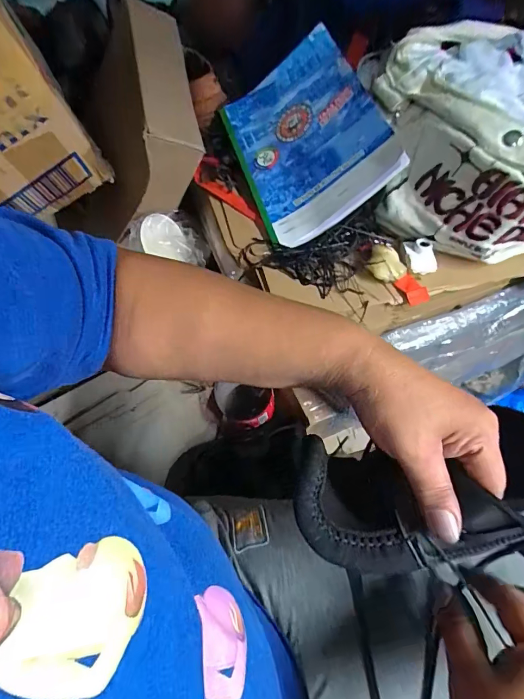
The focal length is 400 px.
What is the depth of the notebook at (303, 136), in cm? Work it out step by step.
Edge pixels: (262, 81), (353, 212)
Real size ≈ 19.0 cm
Size in pixels = √((353 − 262)² + (212 − 81)²) = 160 px
Depth = focal length × real size / size in pixels = 400 × 19.0 / 160 = 47.5 cm
